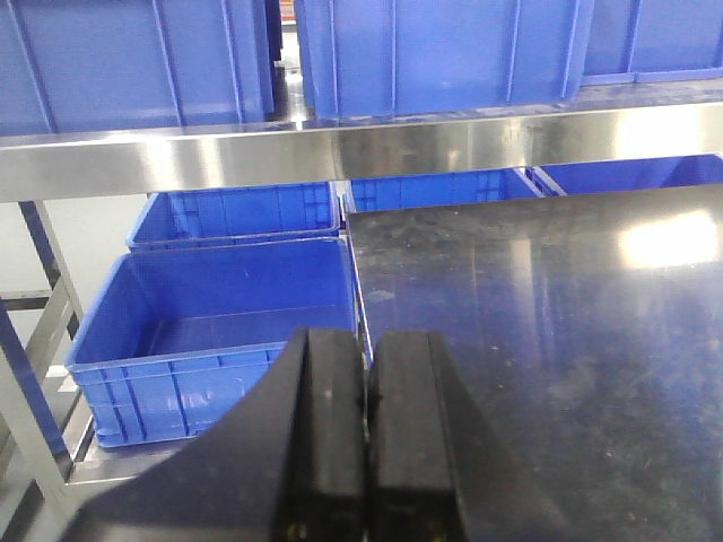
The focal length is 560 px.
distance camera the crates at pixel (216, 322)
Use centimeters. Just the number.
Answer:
107.7
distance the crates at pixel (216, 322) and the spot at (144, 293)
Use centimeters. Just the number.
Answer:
14.4
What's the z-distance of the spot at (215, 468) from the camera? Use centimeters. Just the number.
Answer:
7.1
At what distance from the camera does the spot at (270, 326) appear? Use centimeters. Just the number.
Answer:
105.7
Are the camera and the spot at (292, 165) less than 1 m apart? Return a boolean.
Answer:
True
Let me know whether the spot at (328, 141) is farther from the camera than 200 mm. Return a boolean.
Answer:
True
